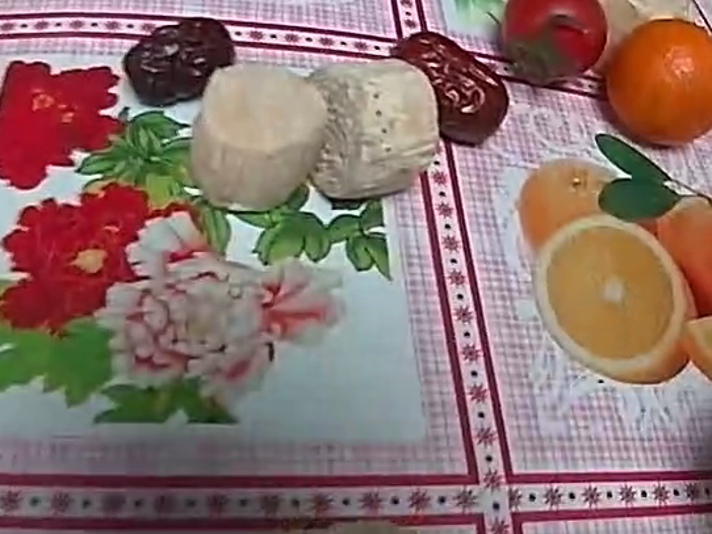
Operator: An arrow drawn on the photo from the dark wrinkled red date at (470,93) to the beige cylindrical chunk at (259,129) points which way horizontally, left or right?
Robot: Left.
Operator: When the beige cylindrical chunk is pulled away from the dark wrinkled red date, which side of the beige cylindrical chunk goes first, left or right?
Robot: Left.
